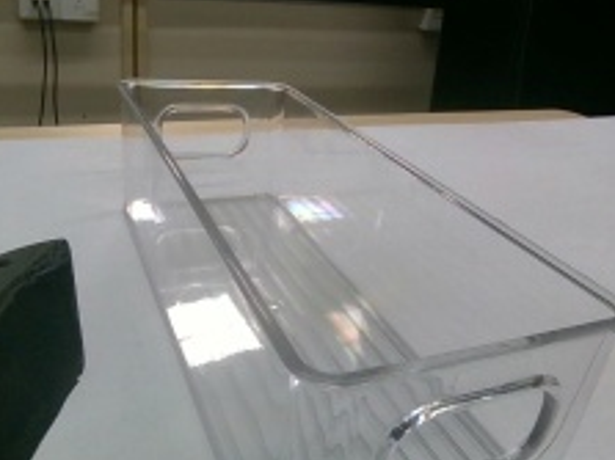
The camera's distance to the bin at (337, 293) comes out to two hundred ninety millimetres.
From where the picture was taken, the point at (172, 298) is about two hundred forty-six millimetres away.
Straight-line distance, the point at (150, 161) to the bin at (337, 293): one hundred eight millimetres.
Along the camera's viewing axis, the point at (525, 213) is four hundred twelve millimetres out.
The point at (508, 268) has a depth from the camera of one hundred ninety-six millimetres.
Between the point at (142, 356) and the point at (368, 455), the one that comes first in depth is the point at (368, 455).
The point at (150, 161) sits two hundred forty-seven millimetres from the camera.
